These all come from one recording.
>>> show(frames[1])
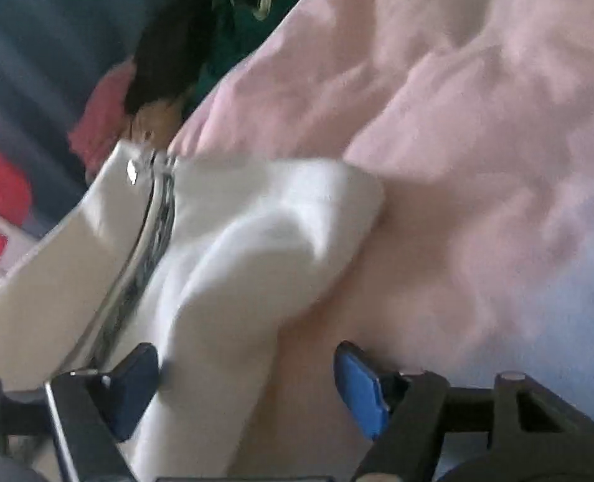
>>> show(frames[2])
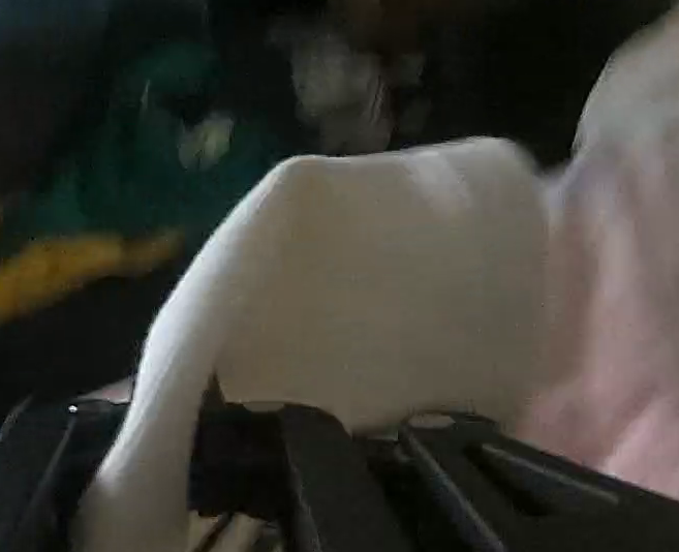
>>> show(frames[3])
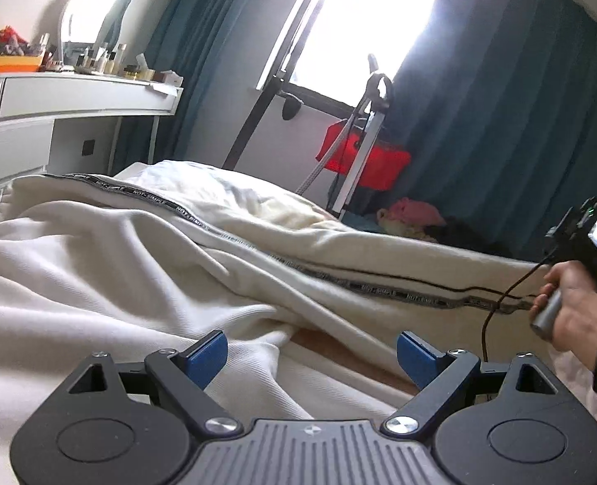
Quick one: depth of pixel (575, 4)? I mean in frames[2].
110.8 cm.

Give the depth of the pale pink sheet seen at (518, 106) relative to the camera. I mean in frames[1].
19.1 cm from the camera.

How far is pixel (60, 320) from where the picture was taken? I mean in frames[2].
About 81.8 cm.

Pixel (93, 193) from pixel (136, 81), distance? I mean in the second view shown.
I get 20.1 cm.

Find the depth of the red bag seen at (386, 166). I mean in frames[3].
It's 115.8 cm away.

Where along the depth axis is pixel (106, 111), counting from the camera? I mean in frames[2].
Roughly 97.2 cm from the viewpoint.

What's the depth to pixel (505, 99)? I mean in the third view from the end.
Maybe 19.7 cm.

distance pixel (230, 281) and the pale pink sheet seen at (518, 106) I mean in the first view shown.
It comes to 15.2 cm.

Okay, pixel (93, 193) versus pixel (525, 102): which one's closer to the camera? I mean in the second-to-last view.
I'd say pixel (93, 193).

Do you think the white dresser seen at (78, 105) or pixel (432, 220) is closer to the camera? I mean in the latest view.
It looks like the white dresser seen at (78, 105) is nearer.

